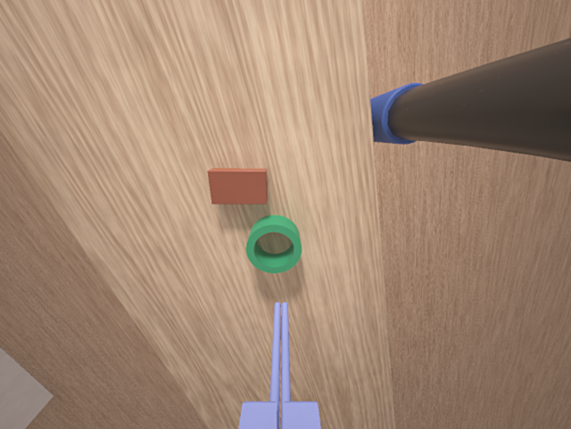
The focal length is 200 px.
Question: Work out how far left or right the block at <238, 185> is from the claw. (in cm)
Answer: It comes to 7.6 centimeters left.

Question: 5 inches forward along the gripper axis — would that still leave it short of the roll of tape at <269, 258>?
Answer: Yes

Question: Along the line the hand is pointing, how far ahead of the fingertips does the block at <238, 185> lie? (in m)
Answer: 0.240 meters along the approach axis.

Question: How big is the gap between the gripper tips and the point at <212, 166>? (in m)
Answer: 0.304 meters away.

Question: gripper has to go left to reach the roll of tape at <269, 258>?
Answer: Yes

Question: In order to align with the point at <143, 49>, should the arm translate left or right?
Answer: Looks like left.

